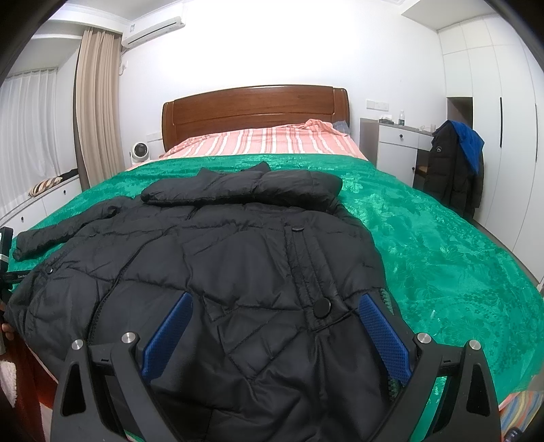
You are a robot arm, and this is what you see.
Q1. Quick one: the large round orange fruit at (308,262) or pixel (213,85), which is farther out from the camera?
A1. No large round orange fruit in view, so I can't say.

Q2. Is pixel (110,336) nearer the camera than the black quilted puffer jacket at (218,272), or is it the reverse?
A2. Pixel (110,336), I think.

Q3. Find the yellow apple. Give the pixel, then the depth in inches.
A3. I'd need a view that shows the yellow apple, and this one doesn't.

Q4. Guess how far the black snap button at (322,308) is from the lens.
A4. Approximately 6.1 inches.

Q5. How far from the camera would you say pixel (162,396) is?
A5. Roughly 3.6 inches from the viewpoint.

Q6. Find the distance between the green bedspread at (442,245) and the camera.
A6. 10.9 inches.

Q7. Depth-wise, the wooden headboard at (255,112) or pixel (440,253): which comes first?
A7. Pixel (440,253) is in front.

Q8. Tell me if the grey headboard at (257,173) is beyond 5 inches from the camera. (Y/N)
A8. There isn't a grey headboard in this view.

